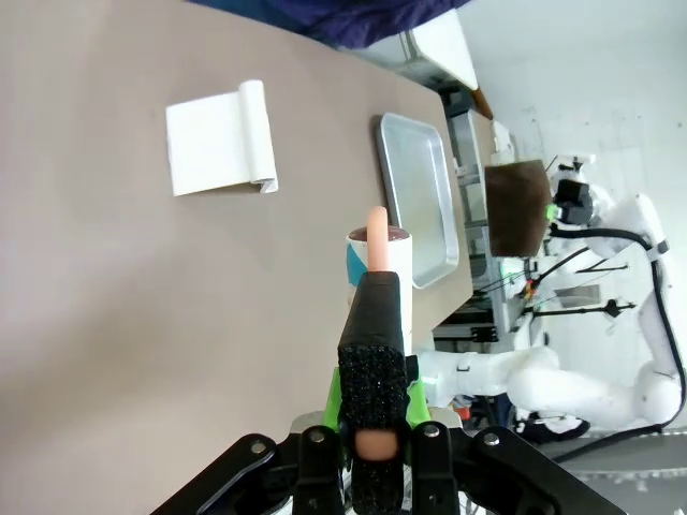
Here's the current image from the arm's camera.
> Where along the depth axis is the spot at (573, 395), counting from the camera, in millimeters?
688 millimeters
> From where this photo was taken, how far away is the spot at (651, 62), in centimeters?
233.0 centimeters
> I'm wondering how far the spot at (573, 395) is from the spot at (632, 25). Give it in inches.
132.7 inches
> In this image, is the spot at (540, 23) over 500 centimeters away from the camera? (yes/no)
no
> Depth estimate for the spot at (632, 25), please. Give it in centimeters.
218.0 centimeters
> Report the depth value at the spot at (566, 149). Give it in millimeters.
3093 millimeters
